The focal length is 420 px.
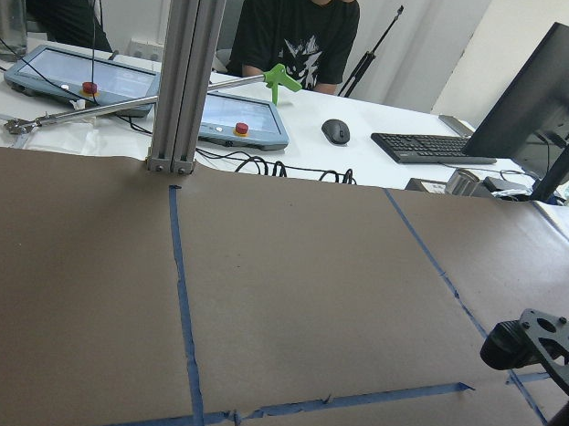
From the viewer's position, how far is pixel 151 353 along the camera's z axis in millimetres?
412

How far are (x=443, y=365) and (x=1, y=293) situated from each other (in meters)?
0.49

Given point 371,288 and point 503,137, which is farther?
point 503,137

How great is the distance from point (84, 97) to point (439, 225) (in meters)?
0.76

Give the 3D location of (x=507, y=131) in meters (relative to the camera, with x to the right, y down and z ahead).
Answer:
(0.515, -0.188, 0.983)

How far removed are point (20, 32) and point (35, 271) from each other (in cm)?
78.9

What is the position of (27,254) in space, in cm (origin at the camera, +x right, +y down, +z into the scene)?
(-27.8, 4.5, 45.8)

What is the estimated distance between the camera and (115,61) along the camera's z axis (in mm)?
1067

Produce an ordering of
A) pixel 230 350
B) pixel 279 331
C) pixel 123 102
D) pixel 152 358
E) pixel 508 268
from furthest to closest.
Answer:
pixel 123 102
pixel 508 268
pixel 279 331
pixel 230 350
pixel 152 358

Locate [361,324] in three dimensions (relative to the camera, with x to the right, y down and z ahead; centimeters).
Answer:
(9.5, 13.8, 52.4)

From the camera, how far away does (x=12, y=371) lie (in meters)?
0.36

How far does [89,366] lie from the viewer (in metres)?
0.38

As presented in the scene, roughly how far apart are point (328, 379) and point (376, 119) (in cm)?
108.3

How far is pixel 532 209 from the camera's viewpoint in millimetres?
946

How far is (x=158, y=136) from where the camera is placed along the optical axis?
59.7 centimetres

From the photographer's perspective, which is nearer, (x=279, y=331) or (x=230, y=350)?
(x=230, y=350)

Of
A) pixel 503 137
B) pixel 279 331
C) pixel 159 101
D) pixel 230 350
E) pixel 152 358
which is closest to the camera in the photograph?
pixel 152 358

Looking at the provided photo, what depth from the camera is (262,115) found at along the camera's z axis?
108.8 centimetres

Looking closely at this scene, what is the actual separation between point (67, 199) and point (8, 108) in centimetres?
44.0

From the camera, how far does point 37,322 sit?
402 mm

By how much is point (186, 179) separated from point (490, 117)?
2.228 feet

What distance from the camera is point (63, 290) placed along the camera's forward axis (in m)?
0.44

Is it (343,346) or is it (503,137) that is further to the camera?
(503,137)
